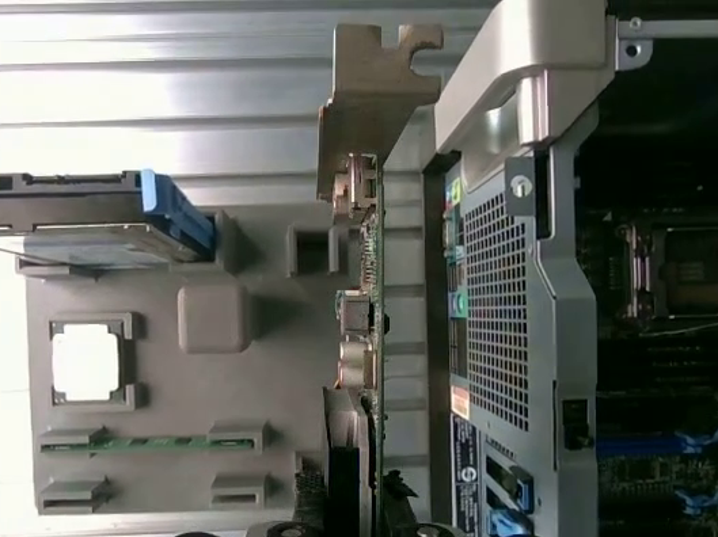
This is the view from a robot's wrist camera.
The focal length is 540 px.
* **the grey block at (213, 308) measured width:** 3.0 centimeters.
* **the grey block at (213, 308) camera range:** 22.7 centimeters.
